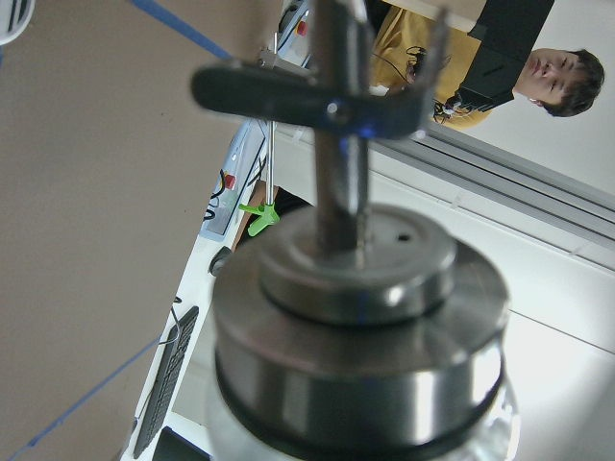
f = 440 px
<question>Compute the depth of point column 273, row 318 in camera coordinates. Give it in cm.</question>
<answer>Approximately 12.8 cm.</answer>
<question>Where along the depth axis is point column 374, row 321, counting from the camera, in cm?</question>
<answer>12.4 cm.</answer>
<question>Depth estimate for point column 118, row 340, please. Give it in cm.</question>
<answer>Point column 118, row 340 sits about 47.9 cm away.</answer>
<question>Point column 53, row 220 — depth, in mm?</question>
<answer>Around 307 mm.</answer>
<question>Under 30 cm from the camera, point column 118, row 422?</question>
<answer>no</answer>
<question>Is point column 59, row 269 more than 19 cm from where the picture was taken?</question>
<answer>yes</answer>
